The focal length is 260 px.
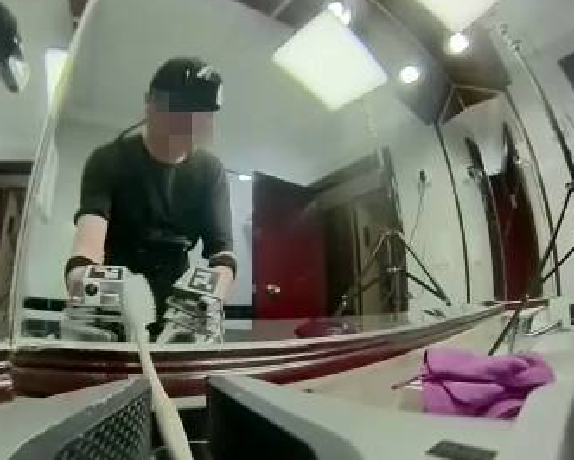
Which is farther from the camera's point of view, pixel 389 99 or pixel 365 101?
pixel 389 99

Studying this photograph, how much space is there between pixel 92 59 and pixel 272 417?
5.467 feet

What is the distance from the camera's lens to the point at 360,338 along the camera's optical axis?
11.66 inches

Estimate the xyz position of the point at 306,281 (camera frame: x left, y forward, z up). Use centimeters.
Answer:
(-16.7, 214.7, -40.1)

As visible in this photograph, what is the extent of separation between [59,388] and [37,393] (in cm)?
1.5

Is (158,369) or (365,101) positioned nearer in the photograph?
(158,369)

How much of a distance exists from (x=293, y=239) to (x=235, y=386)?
80.58 inches

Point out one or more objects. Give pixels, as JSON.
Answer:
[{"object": "toothbrush", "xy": [170, 441]}]

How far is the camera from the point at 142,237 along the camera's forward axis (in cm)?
71.1

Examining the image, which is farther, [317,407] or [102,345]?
[102,345]

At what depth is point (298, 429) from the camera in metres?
0.061

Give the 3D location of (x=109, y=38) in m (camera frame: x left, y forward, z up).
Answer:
(0.763, 0.928, 0.990)

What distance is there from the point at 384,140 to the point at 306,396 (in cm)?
211.3

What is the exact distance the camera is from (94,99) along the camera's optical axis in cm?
125.3

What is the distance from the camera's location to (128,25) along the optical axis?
35.24 inches

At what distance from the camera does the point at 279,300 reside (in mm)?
1904

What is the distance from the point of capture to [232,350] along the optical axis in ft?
0.611

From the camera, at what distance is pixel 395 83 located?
1369 mm
